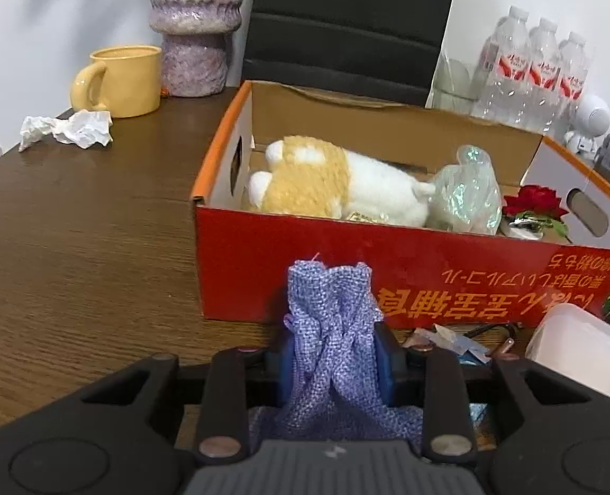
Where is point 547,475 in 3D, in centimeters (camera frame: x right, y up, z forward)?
(3.7, -3.6, 4.5)

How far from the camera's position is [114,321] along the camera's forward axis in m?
0.19

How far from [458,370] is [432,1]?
49.6 centimetres

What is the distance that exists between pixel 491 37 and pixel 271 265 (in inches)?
23.26

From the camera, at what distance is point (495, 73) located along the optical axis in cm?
52.6

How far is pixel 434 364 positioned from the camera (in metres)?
0.09

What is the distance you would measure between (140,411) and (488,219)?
0.26 m

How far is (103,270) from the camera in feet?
0.73

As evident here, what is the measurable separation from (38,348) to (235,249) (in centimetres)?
12.2

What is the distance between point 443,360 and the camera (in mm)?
93

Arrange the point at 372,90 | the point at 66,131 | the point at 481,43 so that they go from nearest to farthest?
1. the point at 66,131
2. the point at 372,90
3. the point at 481,43

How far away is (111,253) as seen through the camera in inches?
9.26

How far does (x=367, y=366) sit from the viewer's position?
0.12 meters

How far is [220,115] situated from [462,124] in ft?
0.94

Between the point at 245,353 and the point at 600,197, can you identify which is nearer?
the point at 245,353

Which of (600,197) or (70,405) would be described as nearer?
(70,405)

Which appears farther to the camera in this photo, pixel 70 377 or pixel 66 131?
pixel 66 131

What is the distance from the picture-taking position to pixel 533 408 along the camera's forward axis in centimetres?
6.4

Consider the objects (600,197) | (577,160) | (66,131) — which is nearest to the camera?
(600,197)

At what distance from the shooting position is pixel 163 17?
0.43 meters

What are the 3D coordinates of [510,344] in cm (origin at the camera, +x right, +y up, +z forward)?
(12.0, -5.9, 20.6)

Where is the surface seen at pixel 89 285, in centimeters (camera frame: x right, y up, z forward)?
(-12.8, -2.3, 20.9)

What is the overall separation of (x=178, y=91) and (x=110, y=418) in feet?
1.73
